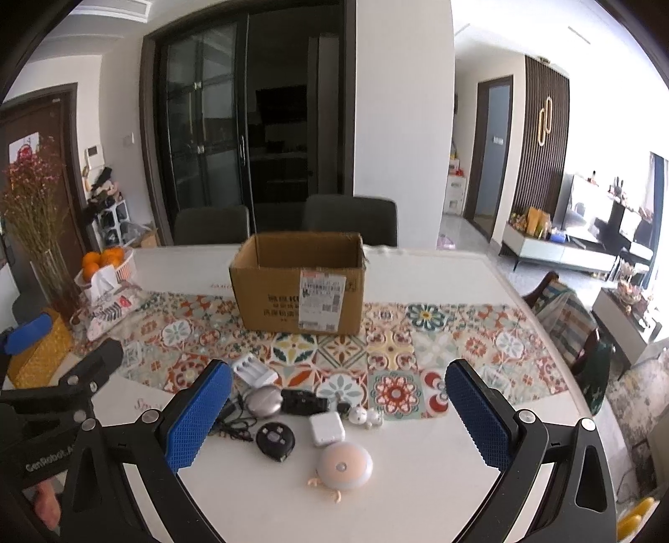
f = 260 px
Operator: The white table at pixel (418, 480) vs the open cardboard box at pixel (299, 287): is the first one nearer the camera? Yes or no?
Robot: Yes
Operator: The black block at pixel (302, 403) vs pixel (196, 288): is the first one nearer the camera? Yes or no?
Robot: Yes
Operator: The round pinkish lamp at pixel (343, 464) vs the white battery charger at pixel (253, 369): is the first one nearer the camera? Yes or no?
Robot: Yes
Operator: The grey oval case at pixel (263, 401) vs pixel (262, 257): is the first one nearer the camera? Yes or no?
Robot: Yes
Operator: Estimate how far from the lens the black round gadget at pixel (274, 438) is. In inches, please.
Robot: About 11.8 in
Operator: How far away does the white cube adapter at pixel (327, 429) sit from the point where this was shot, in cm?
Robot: About 31.5 cm
